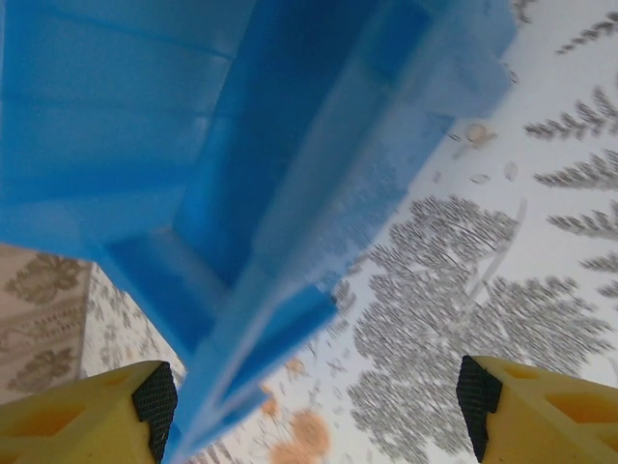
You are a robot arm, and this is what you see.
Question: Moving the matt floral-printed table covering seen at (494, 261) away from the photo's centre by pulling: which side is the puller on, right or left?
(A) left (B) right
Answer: (B)

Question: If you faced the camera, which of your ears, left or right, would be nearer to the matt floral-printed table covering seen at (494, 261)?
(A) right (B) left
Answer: (B)

